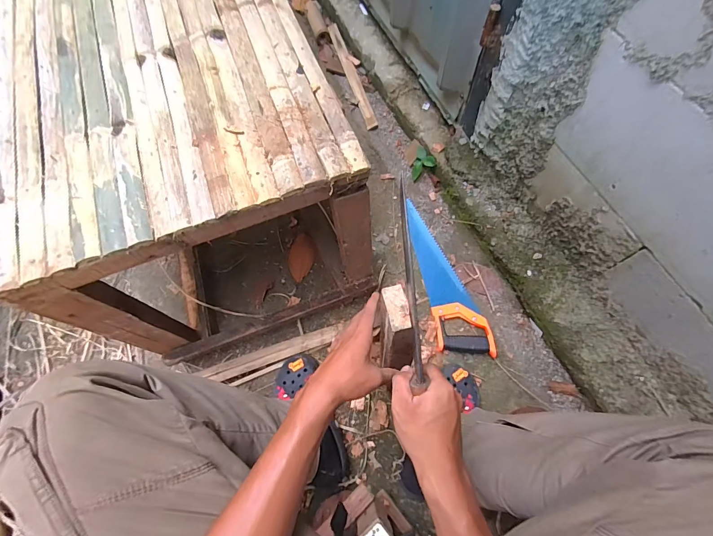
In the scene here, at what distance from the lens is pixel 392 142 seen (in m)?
1.03

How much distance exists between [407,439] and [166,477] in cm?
23.7

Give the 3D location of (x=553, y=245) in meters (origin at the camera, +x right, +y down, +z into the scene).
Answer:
(0.428, -0.048, 0.766)

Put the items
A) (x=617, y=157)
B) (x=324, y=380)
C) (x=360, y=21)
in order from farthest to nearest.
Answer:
(x=360, y=21) → (x=617, y=157) → (x=324, y=380)

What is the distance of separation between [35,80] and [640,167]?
0.93 m

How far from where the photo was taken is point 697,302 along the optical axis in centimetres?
53.8

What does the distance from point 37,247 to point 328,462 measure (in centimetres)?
54.4

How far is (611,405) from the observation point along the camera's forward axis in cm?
68.4

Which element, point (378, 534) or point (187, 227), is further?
point (378, 534)

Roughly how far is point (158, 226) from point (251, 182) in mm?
120

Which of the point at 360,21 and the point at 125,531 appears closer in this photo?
the point at 125,531

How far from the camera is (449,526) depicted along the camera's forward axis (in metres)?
0.33

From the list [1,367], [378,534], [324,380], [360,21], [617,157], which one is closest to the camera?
[324,380]

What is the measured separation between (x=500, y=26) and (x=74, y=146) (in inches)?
28.92

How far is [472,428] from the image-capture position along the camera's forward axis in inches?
21.42

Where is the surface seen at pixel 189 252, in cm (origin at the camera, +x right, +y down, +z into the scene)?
(-39.2, -3.7, 82.8)

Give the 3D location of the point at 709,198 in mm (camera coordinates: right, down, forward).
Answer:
(467, -92, 466)

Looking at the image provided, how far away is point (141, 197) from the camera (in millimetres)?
438

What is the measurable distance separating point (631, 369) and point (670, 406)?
0.08m

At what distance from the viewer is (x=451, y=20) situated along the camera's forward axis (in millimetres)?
770

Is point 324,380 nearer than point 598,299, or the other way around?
point 324,380

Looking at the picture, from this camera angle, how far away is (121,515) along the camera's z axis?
302mm

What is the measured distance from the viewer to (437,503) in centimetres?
34.4
